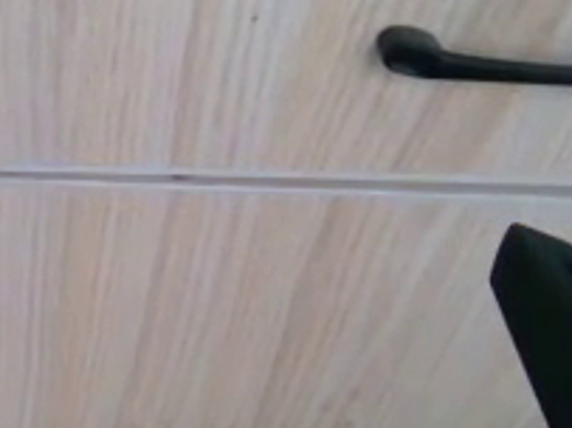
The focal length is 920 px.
Along the camera's viewing axis, the point at column 88, row 322 is 0.434 metres out.
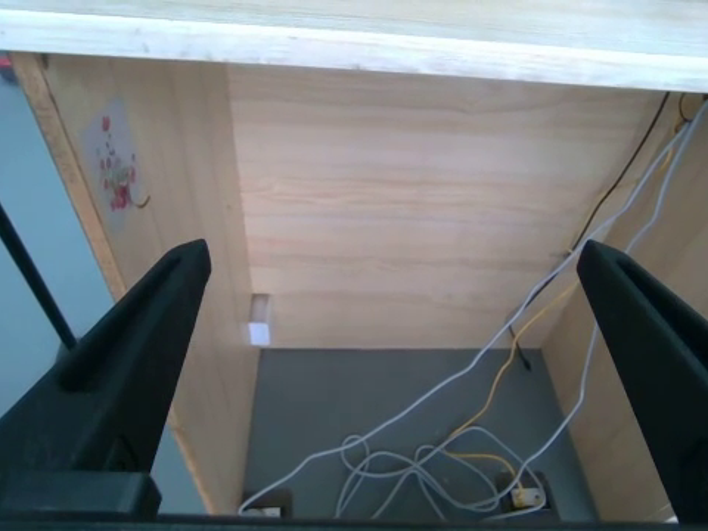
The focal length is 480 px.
Along the camera's viewing axis, the point at column 567, row 127 is 0.802 metres out.
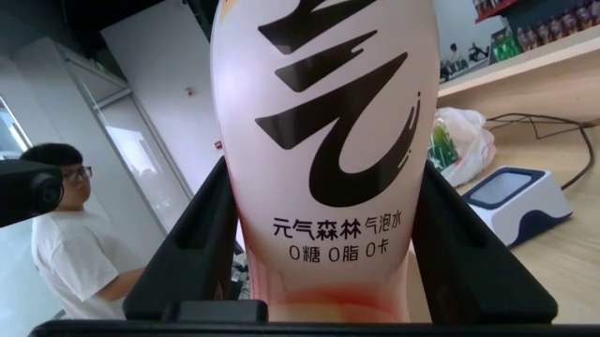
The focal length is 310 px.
Along the camera's viewing axis, the point at column 217, row 177 is 0.101 metres out.
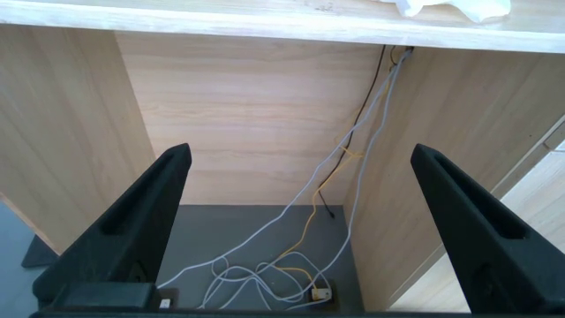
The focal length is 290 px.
Along the camera's viewing axis, the point at column 530, row 130 is 0.410 metres out.
